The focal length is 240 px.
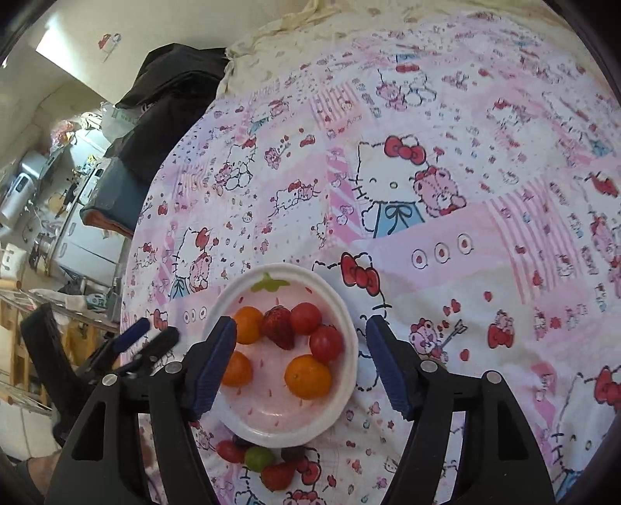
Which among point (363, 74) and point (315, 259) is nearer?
point (315, 259)

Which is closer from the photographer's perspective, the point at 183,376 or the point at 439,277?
the point at 183,376

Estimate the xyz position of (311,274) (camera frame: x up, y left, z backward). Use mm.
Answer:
(-16, -11, -234)

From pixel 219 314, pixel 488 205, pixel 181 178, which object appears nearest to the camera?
pixel 488 205

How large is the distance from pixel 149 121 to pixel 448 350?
0.92 m

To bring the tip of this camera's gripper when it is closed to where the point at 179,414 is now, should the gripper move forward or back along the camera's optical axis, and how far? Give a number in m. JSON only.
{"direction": "back", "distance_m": 0.077}

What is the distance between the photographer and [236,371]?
0.23 m

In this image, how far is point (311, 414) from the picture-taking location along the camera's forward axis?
19.6 cm

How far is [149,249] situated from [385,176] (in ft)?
1.44

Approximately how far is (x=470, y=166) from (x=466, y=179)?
0.063ft

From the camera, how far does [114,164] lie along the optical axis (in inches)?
17.86

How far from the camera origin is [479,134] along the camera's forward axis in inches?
7.40

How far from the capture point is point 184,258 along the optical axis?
377mm

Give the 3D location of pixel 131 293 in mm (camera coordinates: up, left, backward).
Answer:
(-72, 341, -392)

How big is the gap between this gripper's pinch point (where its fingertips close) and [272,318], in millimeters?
112

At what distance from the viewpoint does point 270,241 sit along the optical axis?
0.952 feet

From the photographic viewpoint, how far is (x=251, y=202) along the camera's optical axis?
34.7cm

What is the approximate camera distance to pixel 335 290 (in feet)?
0.75

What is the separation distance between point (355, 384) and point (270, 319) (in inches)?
4.17

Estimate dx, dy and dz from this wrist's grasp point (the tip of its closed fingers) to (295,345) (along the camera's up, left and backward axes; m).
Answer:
(-0.054, 0.007, -0.111)

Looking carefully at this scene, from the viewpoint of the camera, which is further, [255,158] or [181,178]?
[181,178]

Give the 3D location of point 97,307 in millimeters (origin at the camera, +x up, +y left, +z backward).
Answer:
(-458, 1913, -1612)

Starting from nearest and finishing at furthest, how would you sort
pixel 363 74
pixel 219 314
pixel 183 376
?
1. pixel 183 376
2. pixel 219 314
3. pixel 363 74

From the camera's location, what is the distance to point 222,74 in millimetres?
835

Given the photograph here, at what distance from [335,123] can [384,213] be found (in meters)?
0.18

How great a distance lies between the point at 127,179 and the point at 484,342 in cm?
73.5

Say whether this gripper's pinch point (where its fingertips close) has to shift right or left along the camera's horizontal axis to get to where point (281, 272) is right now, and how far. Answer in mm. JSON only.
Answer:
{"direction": "left", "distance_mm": 22}
